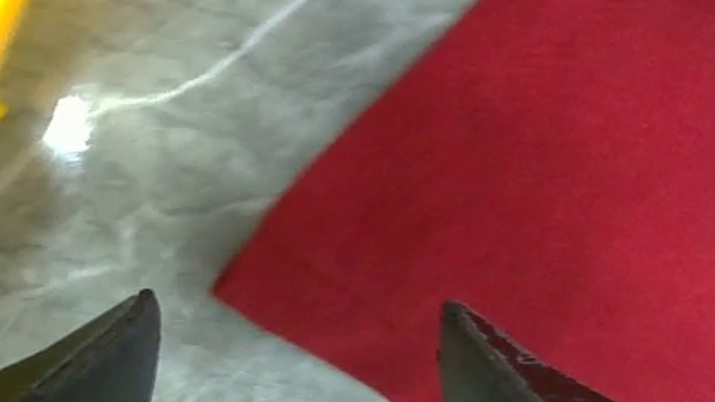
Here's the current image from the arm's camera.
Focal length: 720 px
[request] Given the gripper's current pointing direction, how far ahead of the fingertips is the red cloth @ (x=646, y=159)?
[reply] 3.8 centimetres
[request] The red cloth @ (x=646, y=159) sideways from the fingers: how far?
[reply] right 8.0 centimetres
